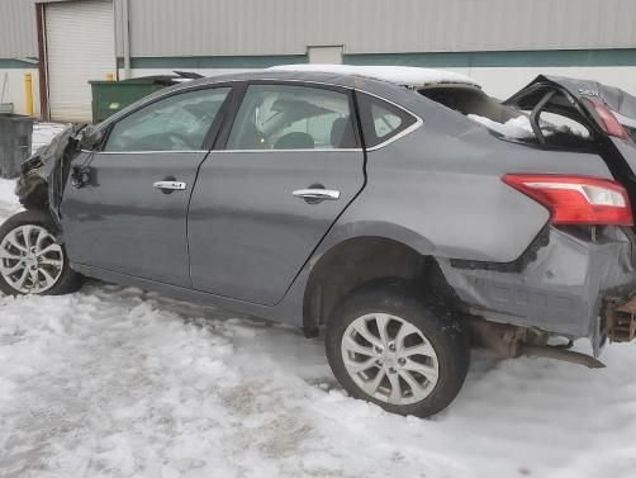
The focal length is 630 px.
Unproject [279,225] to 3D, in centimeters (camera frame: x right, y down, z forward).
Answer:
(-20, -7, 324)

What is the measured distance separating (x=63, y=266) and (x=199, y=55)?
13.2 meters

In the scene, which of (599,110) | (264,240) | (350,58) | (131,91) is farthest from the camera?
(350,58)

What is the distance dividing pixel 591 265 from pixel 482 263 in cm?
44

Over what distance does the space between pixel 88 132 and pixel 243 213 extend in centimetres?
155

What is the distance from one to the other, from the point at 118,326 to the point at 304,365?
4.24ft

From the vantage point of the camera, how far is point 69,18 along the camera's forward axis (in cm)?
1938

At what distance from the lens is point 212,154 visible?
356cm

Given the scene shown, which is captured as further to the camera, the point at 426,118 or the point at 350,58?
the point at 350,58

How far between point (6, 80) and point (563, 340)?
21566 millimetres

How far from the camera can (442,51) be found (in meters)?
13.1

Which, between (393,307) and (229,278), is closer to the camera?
(393,307)

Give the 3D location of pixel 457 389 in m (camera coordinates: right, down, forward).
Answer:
(0.64, 0.69, 2.89)

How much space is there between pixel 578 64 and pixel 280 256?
34.2 ft

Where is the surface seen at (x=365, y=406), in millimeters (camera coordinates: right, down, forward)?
(230, 809, 3063)

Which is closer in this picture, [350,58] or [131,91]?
[131,91]

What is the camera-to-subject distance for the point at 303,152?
323 centimetres

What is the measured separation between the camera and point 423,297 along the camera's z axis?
9.44 feet

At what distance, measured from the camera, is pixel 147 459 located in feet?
8.84

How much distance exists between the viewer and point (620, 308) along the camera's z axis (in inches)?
105

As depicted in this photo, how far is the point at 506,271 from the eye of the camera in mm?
2651

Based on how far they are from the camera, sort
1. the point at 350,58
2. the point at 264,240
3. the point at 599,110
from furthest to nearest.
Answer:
1. the point at 350,58
2. the point at 264,240
3. the point at 599,110

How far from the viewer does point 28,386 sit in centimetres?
331
